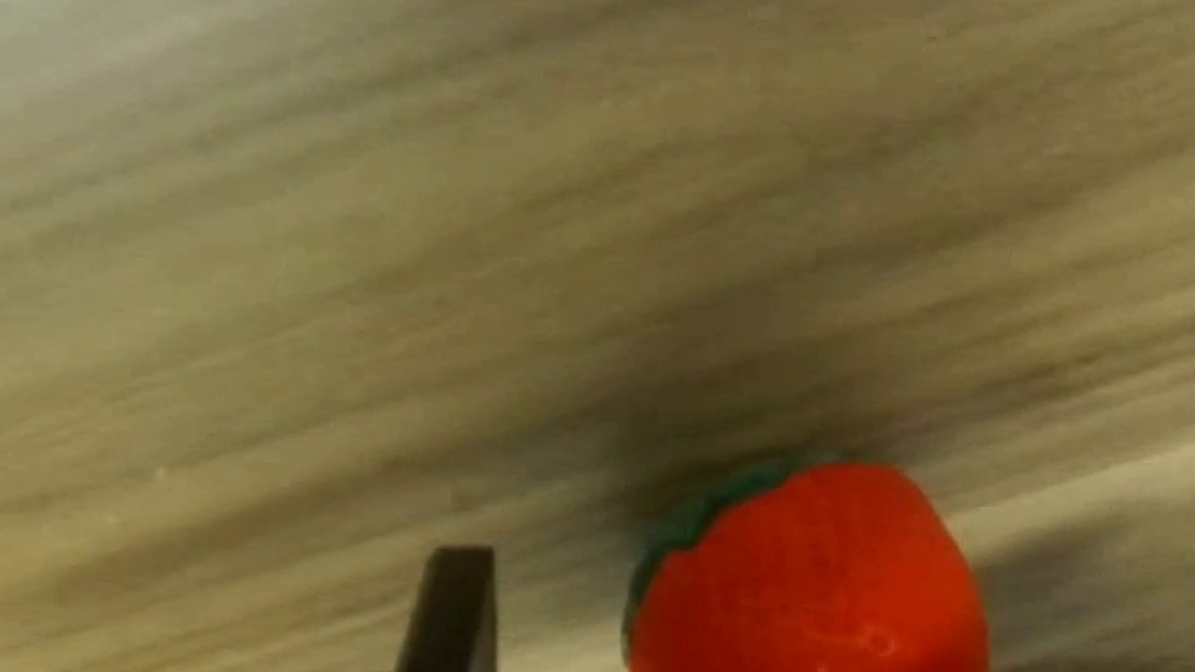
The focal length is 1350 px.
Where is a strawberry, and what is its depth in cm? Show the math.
Location: (821, 654)
Opposite edges: (624, 641), (987, 659)
Size in pixels = sqrt((987 - 624)^2 + (659 - 641)^2) = 363 px
Real size ≈ 4.4 cm
Depth = focal length * real size / size in pixels = 1350 * 4.4 / 363 = 16.4 cm
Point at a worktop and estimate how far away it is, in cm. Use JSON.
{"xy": [158, 292], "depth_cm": 17.8}
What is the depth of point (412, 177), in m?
0.171
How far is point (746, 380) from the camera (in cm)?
18.3
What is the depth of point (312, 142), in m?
0.169
